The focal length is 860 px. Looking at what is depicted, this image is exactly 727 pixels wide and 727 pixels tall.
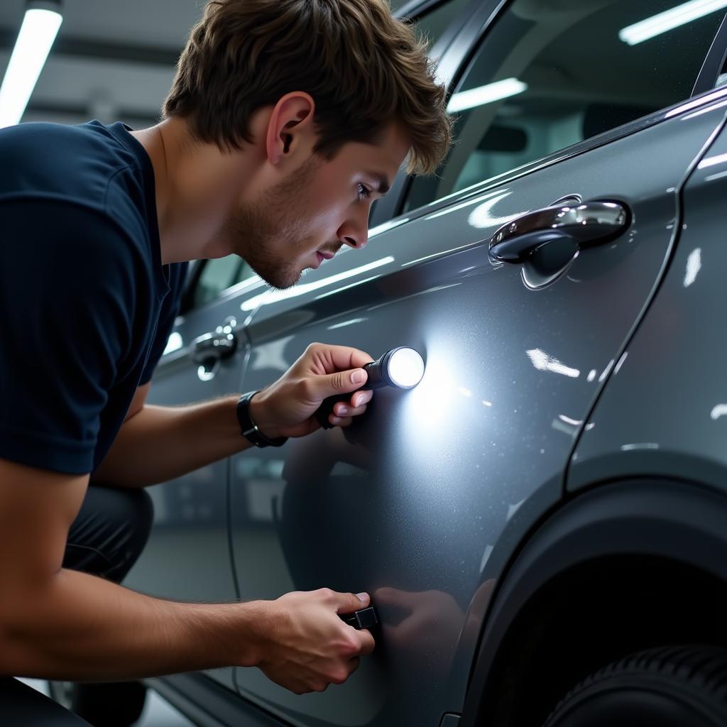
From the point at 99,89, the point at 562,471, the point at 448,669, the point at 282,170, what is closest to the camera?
the point at 562,471

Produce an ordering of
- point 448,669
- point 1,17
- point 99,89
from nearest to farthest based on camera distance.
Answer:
point 448,669 → point 1,17 → point 99,89

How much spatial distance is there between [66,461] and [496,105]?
2.73 ft

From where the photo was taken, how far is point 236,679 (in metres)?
1.53

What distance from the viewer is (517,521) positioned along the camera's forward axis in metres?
0.86

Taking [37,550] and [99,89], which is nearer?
[37,550]

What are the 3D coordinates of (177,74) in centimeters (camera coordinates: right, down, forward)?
(-29, -45, 135)

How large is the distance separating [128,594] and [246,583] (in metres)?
0.44

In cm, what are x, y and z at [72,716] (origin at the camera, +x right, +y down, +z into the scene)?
(-35, 42, 102)

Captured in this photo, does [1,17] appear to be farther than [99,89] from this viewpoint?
No

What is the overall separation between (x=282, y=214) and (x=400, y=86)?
0.81 feet

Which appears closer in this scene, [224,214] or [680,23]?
[680,23]

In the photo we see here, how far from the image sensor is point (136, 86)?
845cm

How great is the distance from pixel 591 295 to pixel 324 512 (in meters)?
0.55

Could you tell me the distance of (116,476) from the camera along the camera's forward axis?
162cm

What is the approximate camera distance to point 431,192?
4.50 ft

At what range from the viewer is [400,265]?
115 centimetres

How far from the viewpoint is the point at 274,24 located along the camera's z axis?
47.8 inches

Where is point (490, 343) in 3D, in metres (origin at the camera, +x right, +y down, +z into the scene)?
(0.14, -0.02, 0.94)

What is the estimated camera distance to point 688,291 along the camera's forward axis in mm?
722

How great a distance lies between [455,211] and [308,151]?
0.73 feet

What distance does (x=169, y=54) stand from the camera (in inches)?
305

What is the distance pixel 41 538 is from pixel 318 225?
563 millimetres
